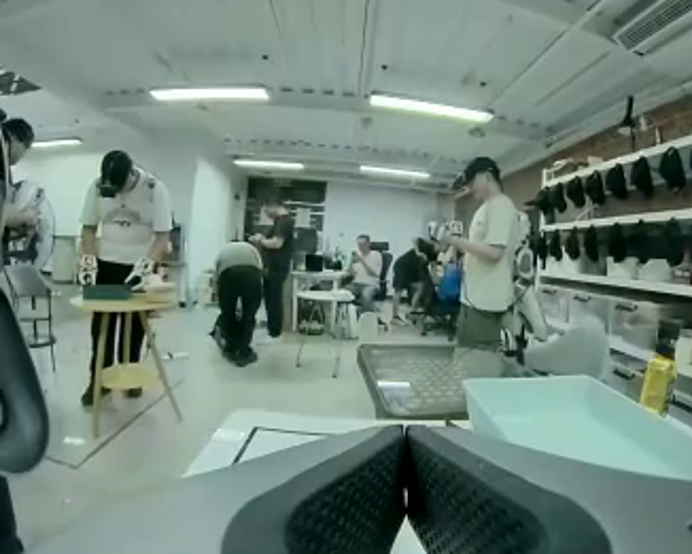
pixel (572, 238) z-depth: 2.34 m
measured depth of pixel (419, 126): 4.38 m
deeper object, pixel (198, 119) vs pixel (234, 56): Pixel (198, 119)
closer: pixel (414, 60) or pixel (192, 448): Pixel (192, 448)
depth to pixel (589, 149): 3.00 m
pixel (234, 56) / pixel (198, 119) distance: 2.06 m
